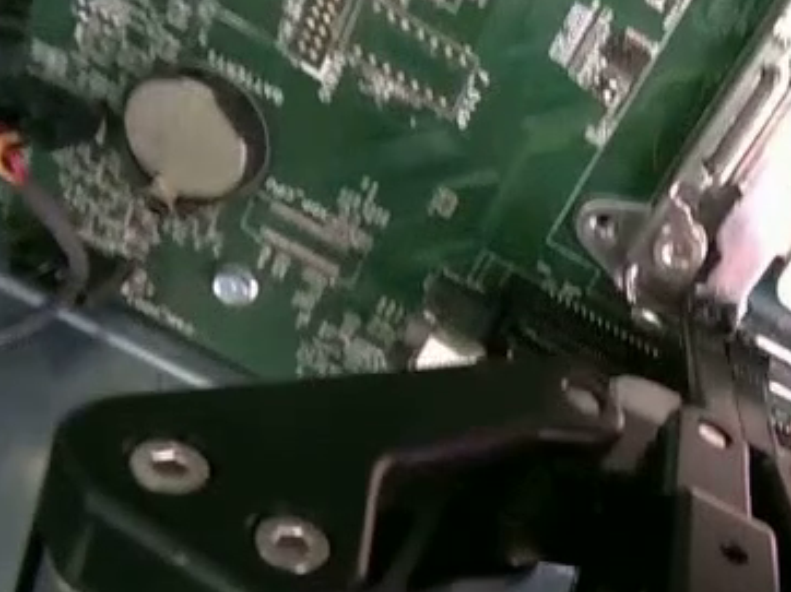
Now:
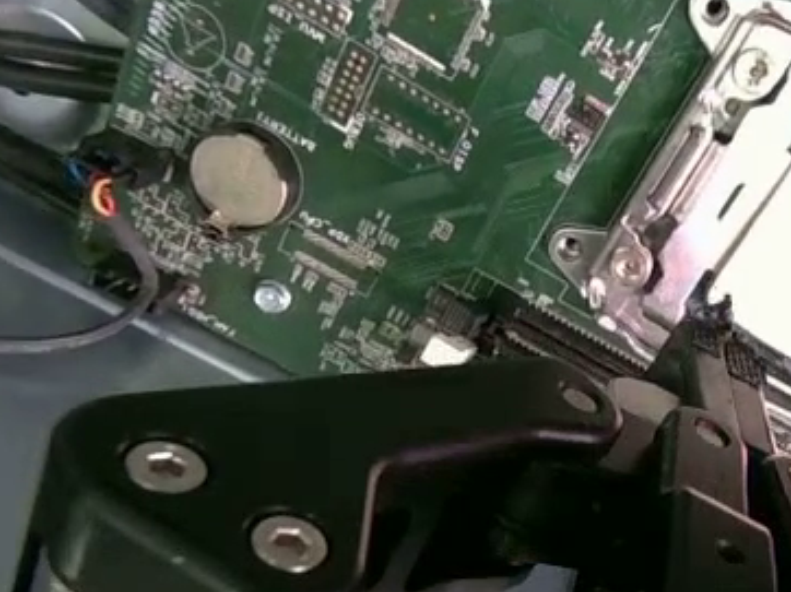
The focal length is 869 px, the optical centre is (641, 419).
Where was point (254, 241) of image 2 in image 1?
[211, 216]
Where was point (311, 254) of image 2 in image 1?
[281, 232]
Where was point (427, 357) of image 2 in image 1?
[424, 359]
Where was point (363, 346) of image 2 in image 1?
[348, 346]
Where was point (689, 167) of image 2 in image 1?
[758, 122]
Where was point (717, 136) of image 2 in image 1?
out of view
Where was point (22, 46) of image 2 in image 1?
out of view
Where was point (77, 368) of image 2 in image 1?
out of view
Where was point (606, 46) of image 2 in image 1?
out of view
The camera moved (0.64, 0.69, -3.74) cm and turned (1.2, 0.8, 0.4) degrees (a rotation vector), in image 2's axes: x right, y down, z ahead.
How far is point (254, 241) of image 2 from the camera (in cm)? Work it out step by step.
In image 1: (211, 216)
Lens distortion: small
Corrected for the turn = (211, 216) rotated by (-1.2, -0.8, -0.4) degrees = (196, 237)
Disparity in x = 196 - 254 = -58 px
Pixels from centre = 196 - 641 = -445 px
Depth = (focal length · move right - pixels from centre · move ahead) / disparity = (869 · 0.64 - (-445) · (-3.74)) / (-58) = (556.16 - 1664.3) / (-58) = -1108.14 / (-58) = 19.1 cm
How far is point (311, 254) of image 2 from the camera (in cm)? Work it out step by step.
In image 1: (281, 232)
Lens distortion: small
Corrected for the turn = (281, 232) rotated by (-1.2, -0.8, -0.4) degrees = (267, 252)
Disparity in x = 267 - 311 = -44 px
Pixels from centre = 267 - 641 = -374 px
Depth = (focal length · move right - pixels from centre · move ahead) / disparity = (869 · 0.64 - (-374) · (-3.74)) / (-44) = (556.16 - 1398.76) / (-44) = -842.6 / (-44) = 19.2 cm
